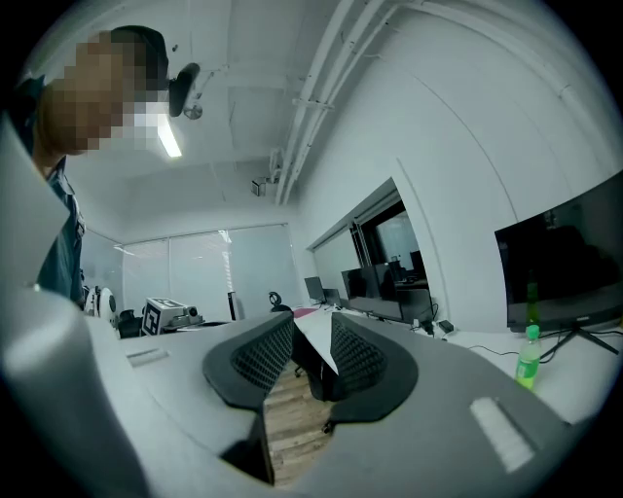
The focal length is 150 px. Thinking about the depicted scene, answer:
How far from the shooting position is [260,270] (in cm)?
265.1

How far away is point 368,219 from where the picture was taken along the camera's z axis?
148.6cm

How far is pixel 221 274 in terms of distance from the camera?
241.2 cm

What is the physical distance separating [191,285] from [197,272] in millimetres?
260

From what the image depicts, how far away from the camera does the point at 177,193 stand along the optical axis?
2.43 meters

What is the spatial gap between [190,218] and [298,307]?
9.004 ft

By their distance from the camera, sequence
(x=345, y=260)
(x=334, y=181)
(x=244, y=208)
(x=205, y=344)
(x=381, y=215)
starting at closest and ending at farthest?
(x=205, y=344), (x=381, y=215), (x=334, y=181), (x=345, y=260), (x=244, y=208)

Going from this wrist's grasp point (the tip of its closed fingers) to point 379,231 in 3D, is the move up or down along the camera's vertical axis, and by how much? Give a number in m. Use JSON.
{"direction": "up", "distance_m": 0.186}

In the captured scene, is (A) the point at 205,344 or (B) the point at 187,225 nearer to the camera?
(A) the point at 205,344

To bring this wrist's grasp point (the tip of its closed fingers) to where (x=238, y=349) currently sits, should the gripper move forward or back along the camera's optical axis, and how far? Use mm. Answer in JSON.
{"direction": "back", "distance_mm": 51}

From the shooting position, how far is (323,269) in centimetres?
263.6

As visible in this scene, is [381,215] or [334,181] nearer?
[381,215]

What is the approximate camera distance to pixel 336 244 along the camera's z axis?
213.6 cm

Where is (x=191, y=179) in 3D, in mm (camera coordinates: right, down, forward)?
(-2652, -1460, 2572)

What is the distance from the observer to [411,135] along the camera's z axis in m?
0.71

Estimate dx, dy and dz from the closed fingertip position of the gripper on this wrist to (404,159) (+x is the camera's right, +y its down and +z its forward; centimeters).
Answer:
(64.2, -63.6, 70.4)

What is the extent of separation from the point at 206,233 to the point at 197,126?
1.95 metres

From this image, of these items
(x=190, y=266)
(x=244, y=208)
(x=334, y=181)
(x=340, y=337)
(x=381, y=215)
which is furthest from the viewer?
(x=244, y=208)

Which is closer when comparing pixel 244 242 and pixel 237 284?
pixel 237 284

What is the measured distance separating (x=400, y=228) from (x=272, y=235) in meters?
2.32

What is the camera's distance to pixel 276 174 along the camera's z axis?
2.41 metres

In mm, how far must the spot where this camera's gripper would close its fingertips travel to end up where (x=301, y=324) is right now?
1628

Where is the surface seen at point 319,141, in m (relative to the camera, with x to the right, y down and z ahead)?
(0.131, -1.475, 1.835)

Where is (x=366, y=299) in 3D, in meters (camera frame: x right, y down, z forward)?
(0.433, 0.420, 1.058)

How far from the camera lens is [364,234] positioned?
1.60 meters

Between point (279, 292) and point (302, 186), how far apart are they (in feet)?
6.80

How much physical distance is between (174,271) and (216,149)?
243.7 centimetres
